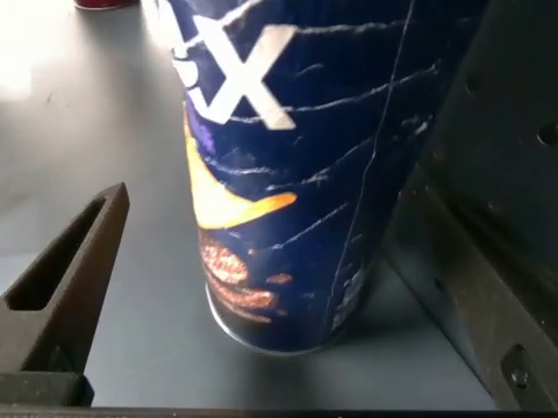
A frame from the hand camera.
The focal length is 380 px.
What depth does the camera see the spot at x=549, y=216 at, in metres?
0.10 metres
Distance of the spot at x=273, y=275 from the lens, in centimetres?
10 centimetres
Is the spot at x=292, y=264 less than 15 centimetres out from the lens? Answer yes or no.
yes
